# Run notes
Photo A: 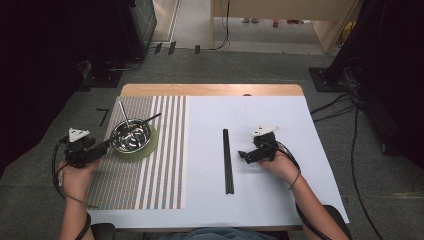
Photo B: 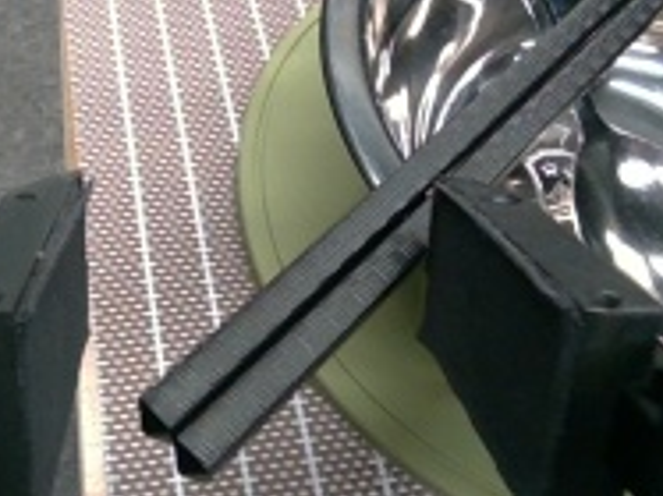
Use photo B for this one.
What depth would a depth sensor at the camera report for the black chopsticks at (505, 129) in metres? 0.104
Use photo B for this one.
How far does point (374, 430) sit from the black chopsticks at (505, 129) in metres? 0.069
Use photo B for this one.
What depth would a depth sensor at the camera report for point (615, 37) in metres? 0.113
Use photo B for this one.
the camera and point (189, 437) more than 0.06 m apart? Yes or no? yes
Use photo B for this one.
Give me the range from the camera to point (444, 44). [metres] 0.176
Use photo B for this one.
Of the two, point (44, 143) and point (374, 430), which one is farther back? point (44, 143)
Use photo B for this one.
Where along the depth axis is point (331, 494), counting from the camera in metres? 0.149
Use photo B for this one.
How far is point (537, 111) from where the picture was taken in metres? 0.106
